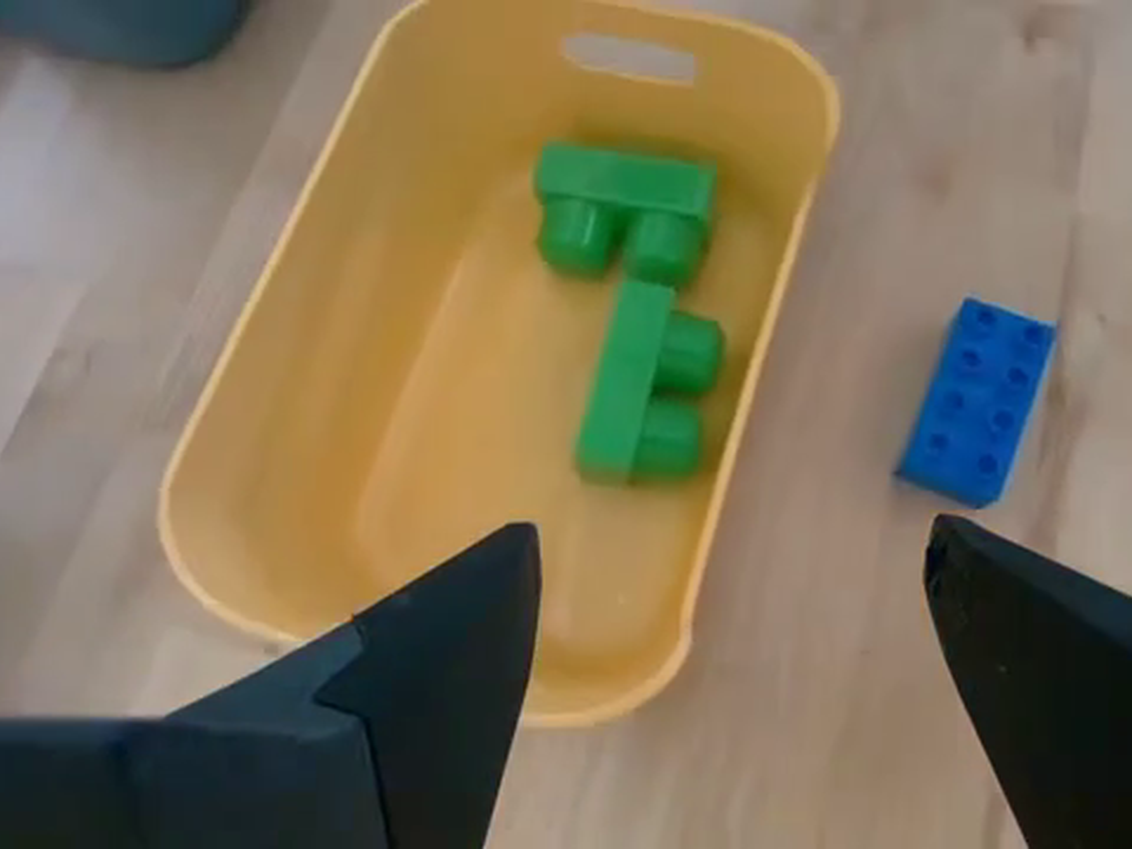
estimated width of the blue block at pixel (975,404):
34 mm
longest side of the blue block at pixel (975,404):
68 mm
